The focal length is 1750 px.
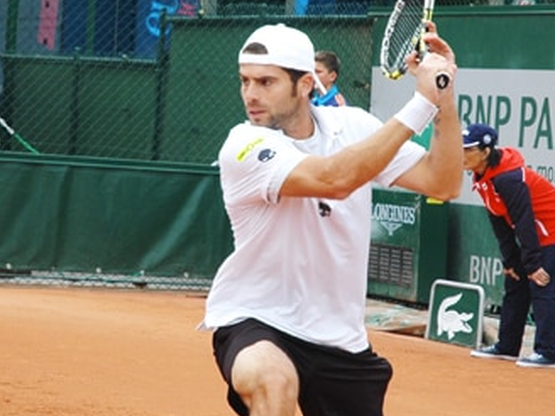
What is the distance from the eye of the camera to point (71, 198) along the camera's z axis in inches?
654

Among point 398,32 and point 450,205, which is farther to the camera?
point 450,205

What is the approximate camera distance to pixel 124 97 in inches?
848

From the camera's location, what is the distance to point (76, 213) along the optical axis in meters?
16.6

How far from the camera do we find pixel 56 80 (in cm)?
2198

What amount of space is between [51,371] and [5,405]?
4.67ft

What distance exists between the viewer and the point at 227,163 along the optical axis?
17.9 ft

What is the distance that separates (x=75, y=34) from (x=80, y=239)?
939 cm

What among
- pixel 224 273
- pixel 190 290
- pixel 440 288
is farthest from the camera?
pixel 190 290

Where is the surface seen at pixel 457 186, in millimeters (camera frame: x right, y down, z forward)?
(606, -71, 5878)

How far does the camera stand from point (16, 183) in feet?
53.6

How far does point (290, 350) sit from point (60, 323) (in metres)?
8.17

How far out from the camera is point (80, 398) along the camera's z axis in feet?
32.4

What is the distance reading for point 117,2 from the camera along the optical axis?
24.5 meters

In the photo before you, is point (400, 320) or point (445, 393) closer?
point (445, 393)

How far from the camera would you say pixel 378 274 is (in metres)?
16.4

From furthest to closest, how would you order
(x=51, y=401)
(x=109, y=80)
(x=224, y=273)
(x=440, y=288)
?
(x=109, y=80)
(x=440, y=288)
(x=51, y=401)
(x=224, y=273)

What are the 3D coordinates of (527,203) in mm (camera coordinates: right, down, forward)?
(1792, -31, 12537)

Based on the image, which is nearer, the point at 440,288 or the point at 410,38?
the point at 410,38

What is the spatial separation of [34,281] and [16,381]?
651 cm

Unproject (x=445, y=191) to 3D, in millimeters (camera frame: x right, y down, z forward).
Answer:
(559, -53, 5804)

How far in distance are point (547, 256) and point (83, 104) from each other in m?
10.3

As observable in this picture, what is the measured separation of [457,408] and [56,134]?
12593 millimetres
